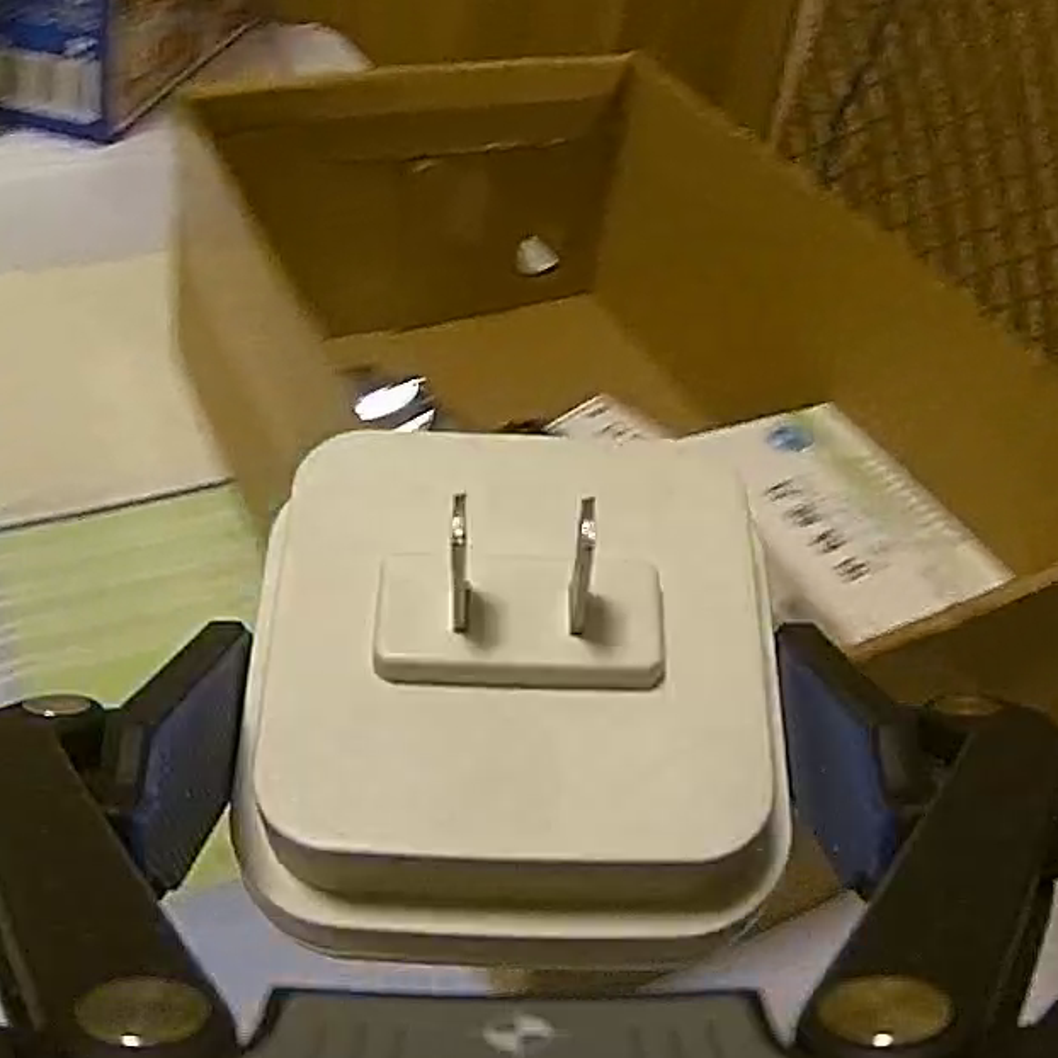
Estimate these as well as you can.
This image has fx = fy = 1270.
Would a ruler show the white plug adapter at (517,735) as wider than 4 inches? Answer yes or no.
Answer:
no
